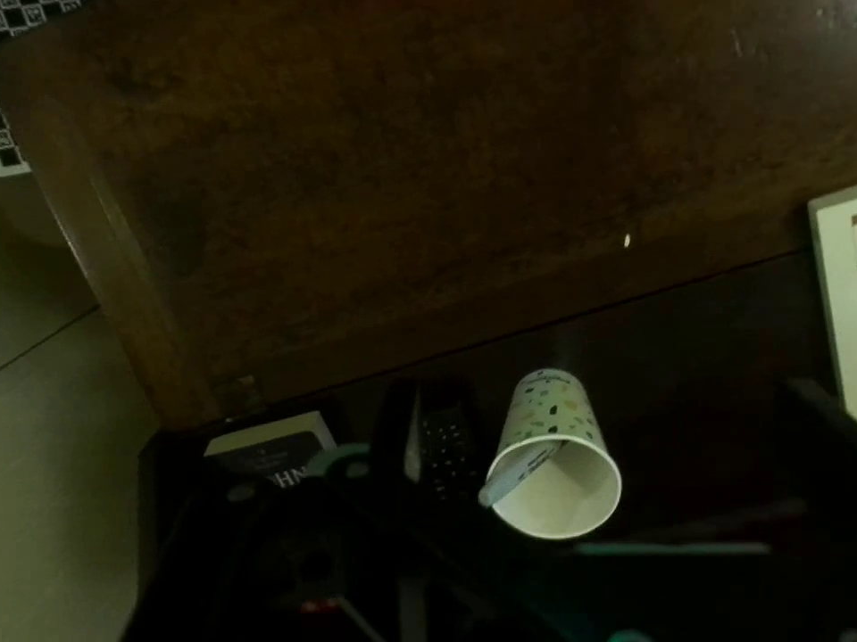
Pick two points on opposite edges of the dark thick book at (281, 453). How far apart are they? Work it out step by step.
Physical span ≈ 9.5 cm
Edges: (227, 467), (333, 441)
Span in the image = √((333 − 227)² + (467 − 441)²) = 109 px
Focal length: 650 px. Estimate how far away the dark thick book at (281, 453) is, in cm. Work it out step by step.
Depth = focal length × physical span ÷ span in the image = 650 × 9.5 ÷ 109 = 56.7 cm
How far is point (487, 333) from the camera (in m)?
0.514
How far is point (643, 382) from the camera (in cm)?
51.9
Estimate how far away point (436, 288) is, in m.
0.502
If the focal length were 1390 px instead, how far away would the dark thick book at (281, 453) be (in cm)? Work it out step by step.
Depth = focal length × physical span ÷ span in the image = 1390 × 9.5 ÷ 109 = 121.1 cm
